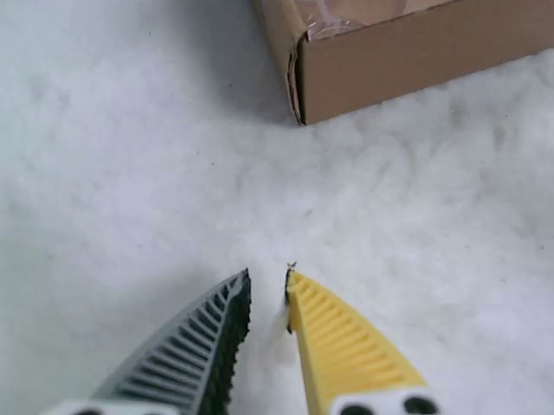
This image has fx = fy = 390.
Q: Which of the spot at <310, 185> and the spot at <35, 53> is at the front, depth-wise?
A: The spot at <310, 185>
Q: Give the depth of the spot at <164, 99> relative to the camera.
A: 19.7 centimeters
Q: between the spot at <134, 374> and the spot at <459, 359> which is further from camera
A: The spot at <459, 359>
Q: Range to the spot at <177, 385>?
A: 8.4 centimeters
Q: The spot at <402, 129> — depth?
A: 18.3 centimeters
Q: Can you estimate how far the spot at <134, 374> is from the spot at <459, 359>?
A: 12.4 centimeters
